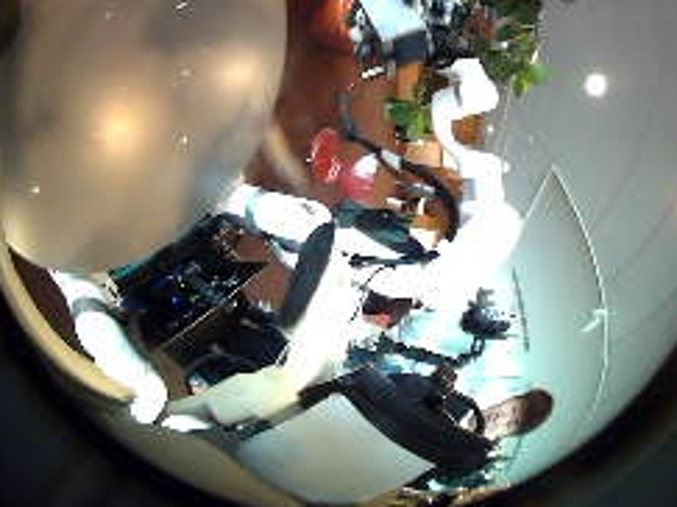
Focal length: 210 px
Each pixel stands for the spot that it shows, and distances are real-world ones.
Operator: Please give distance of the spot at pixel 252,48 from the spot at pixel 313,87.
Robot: 170 cm.
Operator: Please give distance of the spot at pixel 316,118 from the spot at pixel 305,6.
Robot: 114 cm.
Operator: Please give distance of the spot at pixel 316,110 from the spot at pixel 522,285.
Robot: 367 cm.
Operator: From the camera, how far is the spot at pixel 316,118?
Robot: 185 cm.
